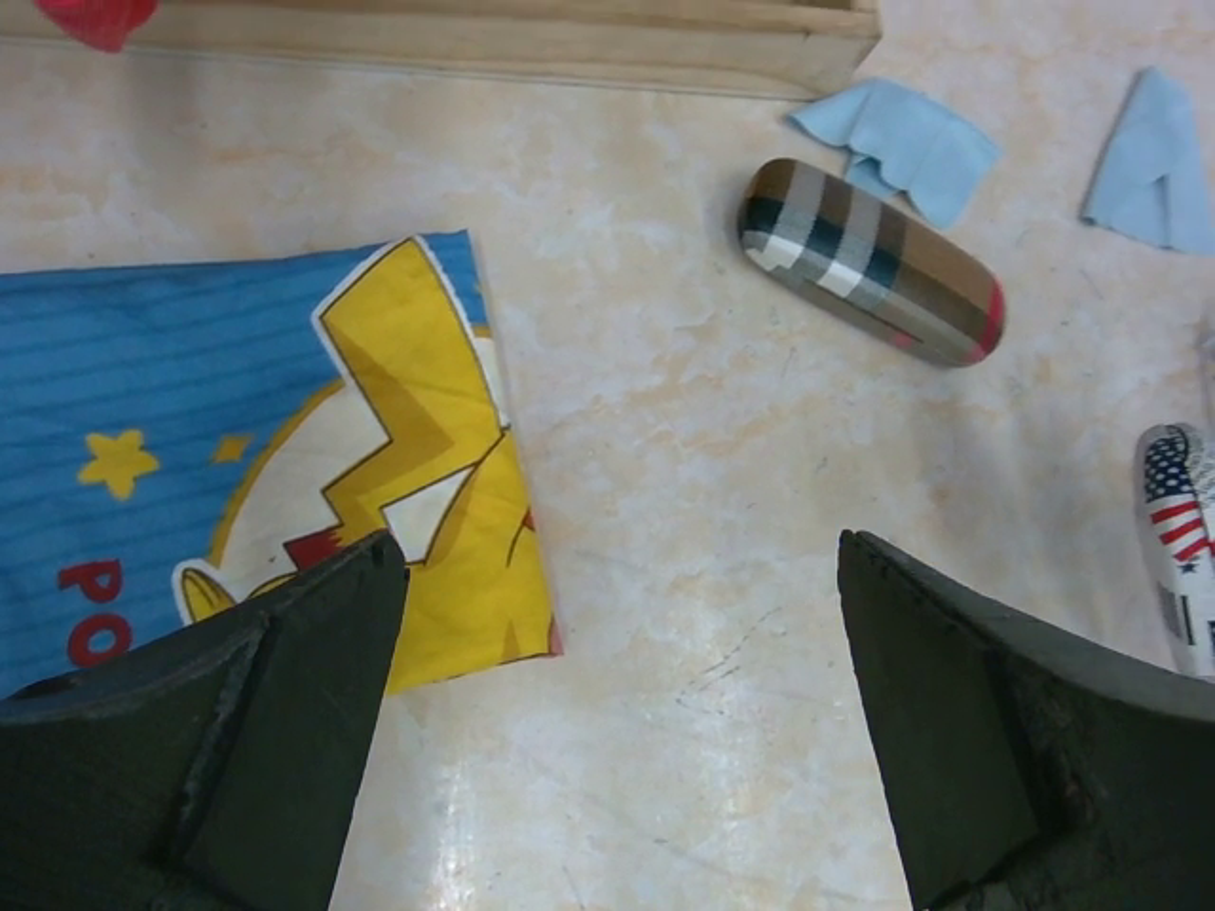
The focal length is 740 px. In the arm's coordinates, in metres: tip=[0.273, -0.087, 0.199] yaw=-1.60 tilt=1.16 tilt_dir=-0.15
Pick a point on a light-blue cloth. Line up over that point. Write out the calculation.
Light-blue cloth: at (914, 147)
Spot straight below the gripper: (525, 608)
Gap right in the image ≈ 0.220 m
Gap up in the image ≈ 0.269 m
Image right, in the arm's axes = (cos(yaw), sin(yaw)) = (cos(-1.60), sin(-1.60)) = (-0.029, -1.000)
Image up, in the arm's axes = (-sin(yaw), cos(yaw)) = (1.000, -0.029)
Move = gap right · image right + gap up · image up = 0.220 · (-0.029, -1.000) + 0.269 · (1.000, -0.029) = (0.263, -0.228) m
Target = tip + move = (0.273, -0.087) + (0.263, -0.228) = (0.536, -0.315) m
Distance to move = √(0.263² + (-0.228)²) = 0.348 m
Lined up before moving (within 0.02 m)? 0.348 ≥ 0.02, so no
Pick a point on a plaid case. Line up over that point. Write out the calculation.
Plaid case: at (821, 236)
Spot straight below the gripper: (525, 608)
Gap right in the image ≈ 0.138 m
Gap up in the image ≈ 0.180 m
Image right, in the arm's axes = (cos(yaw), sin(yaw)) = (cos(-1.60), sin(-1.60)) = (-0.029, -1.000)
Image up, in the arm's axes = (-sin(yaw), cos(yaw)) = (1.000, -0.029)
Move = gap right · image right + gap up · image up = 0.138 · (-0.029, -1.000) + 0.180 · (1.000, -0.029) = (0.176, -0.143) m
Target = tip + move = (0.273, -0.087) + (0.176, -0.143) = (0.449, -0.230) m
Distance to move = √(0.176² + (-0.143)²) = 0.227 m
Lined up before moving (within 0.02 m)? 0.227 ≥ 0.02, so no
